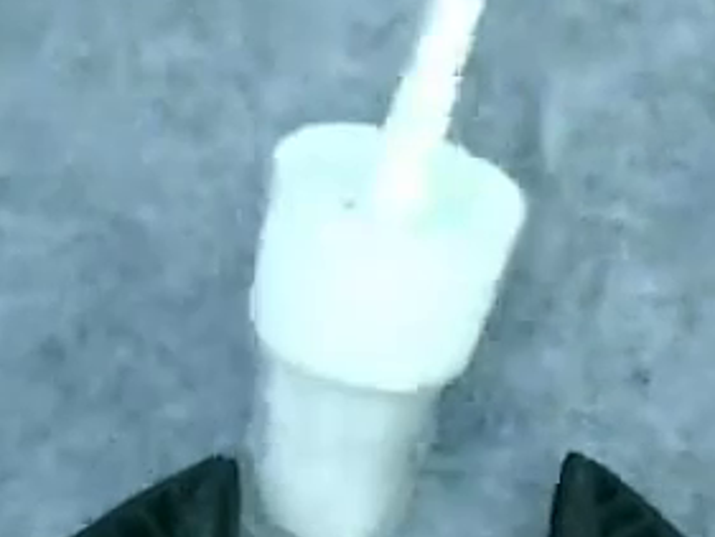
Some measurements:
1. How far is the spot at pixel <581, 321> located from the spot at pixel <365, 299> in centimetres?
2.7
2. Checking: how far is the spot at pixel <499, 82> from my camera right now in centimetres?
11.3
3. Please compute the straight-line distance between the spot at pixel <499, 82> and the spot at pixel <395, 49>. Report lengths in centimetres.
1.1
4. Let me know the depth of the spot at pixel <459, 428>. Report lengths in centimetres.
12.6
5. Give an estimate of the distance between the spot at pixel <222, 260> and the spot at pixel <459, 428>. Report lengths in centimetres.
3.2
